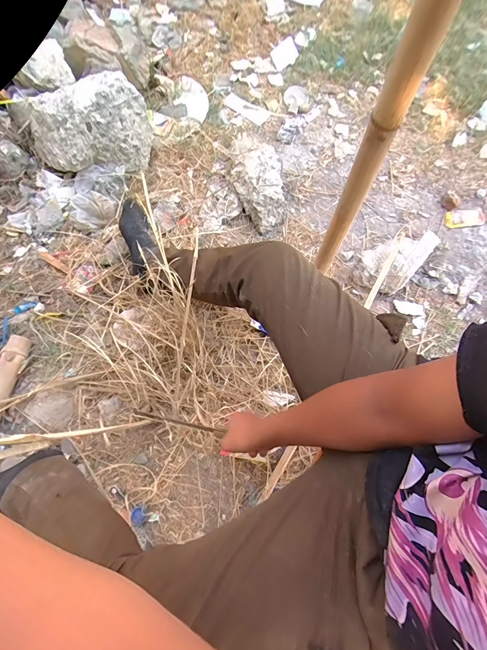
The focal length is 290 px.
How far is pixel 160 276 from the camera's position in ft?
2.24

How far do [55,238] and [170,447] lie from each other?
704 millimetres

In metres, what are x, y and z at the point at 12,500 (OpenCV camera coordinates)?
(-0.432, 0.328, 0.540)

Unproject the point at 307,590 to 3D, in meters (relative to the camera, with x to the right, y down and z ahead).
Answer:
(0.071, 0.292, 0.318)

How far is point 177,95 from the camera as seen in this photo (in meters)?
1.06

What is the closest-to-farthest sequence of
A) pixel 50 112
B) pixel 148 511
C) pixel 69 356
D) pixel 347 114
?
pixel 148 511 < pixel 69 356 < pixel 50 112 < pixel 347 114

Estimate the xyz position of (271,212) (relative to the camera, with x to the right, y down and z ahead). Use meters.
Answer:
(0.084, -0.339, 0.872)

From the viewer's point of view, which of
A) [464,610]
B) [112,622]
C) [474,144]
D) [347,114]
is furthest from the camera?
[347,114]

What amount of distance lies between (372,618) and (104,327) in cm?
71.8

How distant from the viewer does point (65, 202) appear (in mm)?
892

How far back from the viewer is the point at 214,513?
624 millimetres

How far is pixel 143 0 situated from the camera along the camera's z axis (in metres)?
1.22

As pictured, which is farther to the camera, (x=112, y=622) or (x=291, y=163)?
(x=291, y=163)

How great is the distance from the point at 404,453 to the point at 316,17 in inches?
64.97

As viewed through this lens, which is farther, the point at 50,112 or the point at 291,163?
the point at 291,163

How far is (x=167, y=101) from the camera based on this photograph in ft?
3.45

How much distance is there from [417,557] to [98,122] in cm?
111.1

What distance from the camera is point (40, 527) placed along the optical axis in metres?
0.48

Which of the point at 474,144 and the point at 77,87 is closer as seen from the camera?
the point at 77,87

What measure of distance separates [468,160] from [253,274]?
941 mm

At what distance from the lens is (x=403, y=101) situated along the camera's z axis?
0.38m

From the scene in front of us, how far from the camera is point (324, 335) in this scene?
43.9cm

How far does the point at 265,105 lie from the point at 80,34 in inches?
25.30
